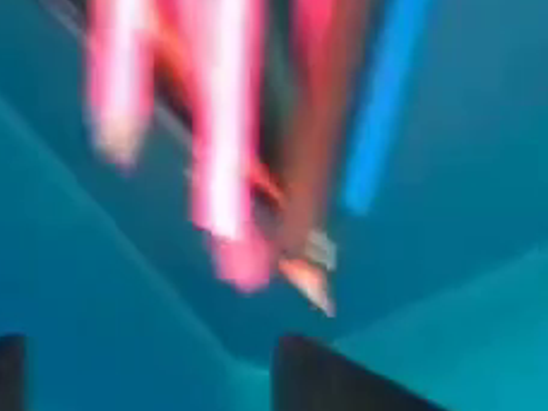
(1) Depth to the pink pencils at column 224, row 15, please.
Solution: 149mm
(2) Depth to the point at column 121, row 301, please.
Solution: 189mm
(3) Depth to the point at column 510, row 344, please.
Solution: 211mm
(4) Depth to the point at column 429, row 90, please.
Solution: 182mm
(5) Depth to the point at column 272, row 15, please.
Solution: 167mm
(6) Depth to the point at column 78, row 325, please.
Solution: 173mm
(7) How far off is the point at column 474, row 68 from whoever took this picture?
Solution: 181mm
(8) Measure the straight-line distance from the point at column 121, row 301 to the pink pencils at column 224, row 15.
Solution: 76mm
